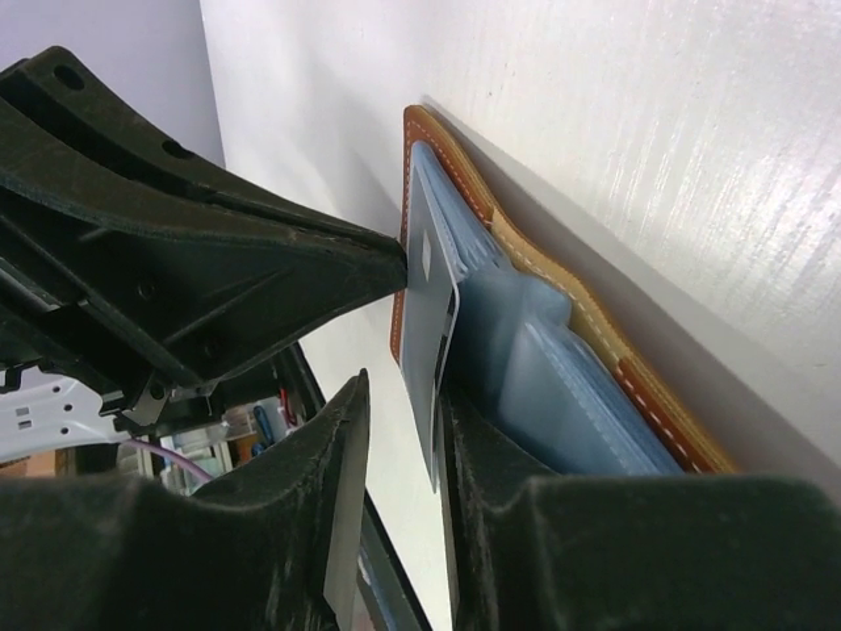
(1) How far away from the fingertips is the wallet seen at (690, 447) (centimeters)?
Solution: About 8.8 cm straight-line.
